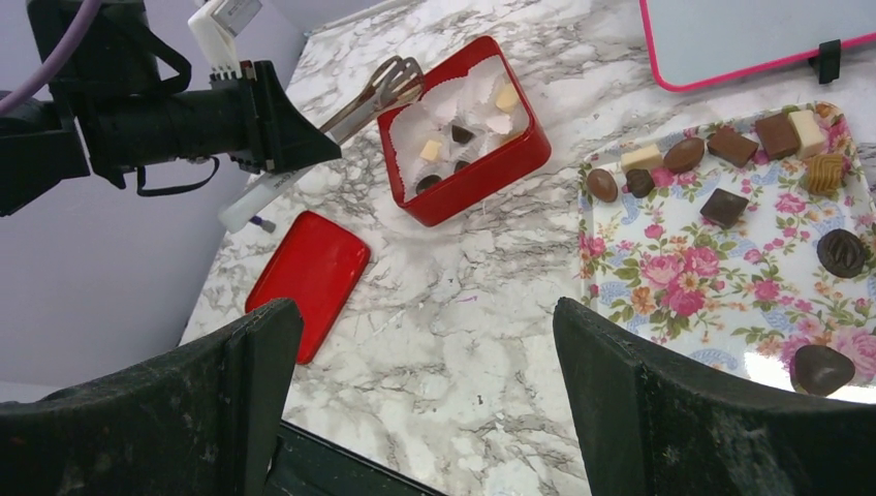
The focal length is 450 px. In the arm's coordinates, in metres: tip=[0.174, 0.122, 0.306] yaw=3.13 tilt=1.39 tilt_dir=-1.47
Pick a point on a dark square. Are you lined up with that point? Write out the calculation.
Dark square: pixel (723, 207)
Spot straight below the gripper: (619, 412)
Offset right in the picture ≈ 0.116 m
Offset up in the picture ≈ 0.151 m
Picture right, in the arm's axes = (cos(yaw), sin(yaw)) = (cos(3.13), sin(3.13)) = (-1.000, 0.012)
Picture up, in the arm's axes = (-sin(yaw), cos(yaw)) = (-0.012, -1.000)
Move = offset right · picture right + offset up · picture up = 0.116 · (-1.000, 0.012) + 0.151 · (-0.012, -1.000) = (-0.118, -0.150) m
New position = tip + move = (0.174, 0.122) + (-0.118, -0.150) = (0.056, -0.028) m
Length of the move = √((-0.118)² + (-0.150)²) = 0.191 m
Lined up (within 0.02 m)? 0.191 ≥ 0.02, so no
